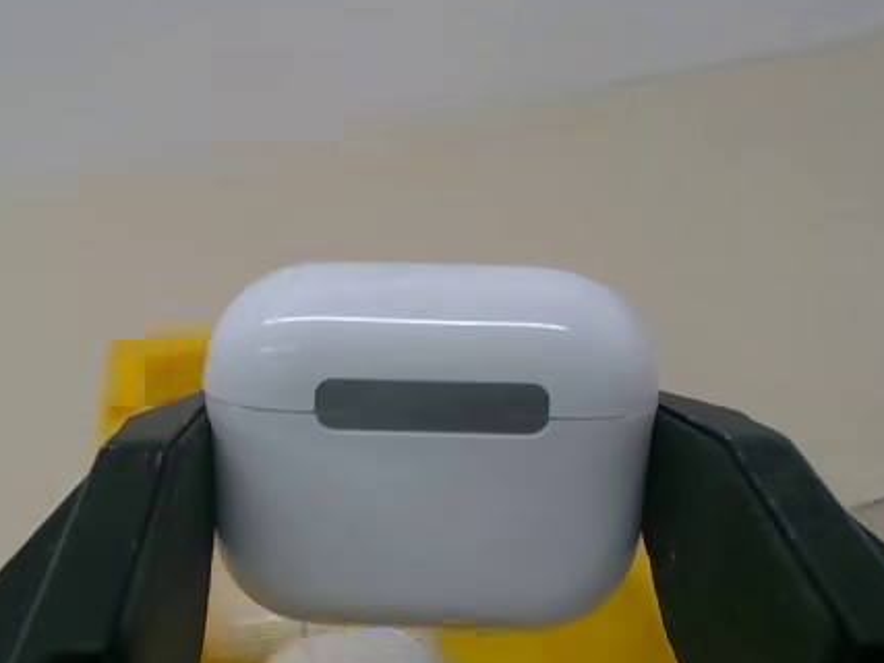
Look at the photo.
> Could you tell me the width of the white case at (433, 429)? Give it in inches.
I'd say 1.8 inches.
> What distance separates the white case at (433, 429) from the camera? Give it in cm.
Somewhere near 8.5 centimetres.
